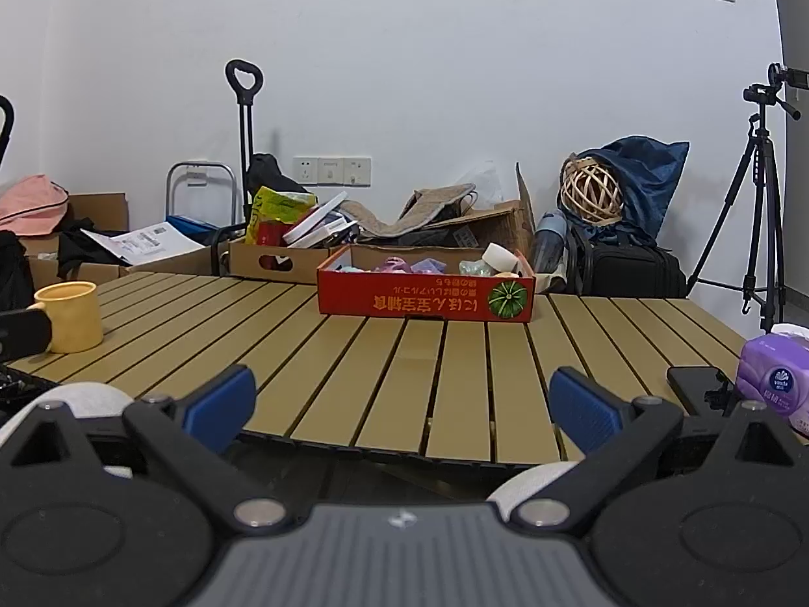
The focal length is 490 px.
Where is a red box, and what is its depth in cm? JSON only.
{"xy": [353, 294], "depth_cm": 71.2}
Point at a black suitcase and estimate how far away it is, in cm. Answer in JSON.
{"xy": [624, 270], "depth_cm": 99.9}
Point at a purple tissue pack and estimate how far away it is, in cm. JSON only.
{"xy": [768, 367], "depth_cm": 38.2}
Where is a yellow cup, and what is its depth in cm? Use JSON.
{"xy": [71, 305], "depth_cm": 50.9}
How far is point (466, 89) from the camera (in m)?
1.363
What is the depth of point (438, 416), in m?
0.432
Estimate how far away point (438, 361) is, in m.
0.573
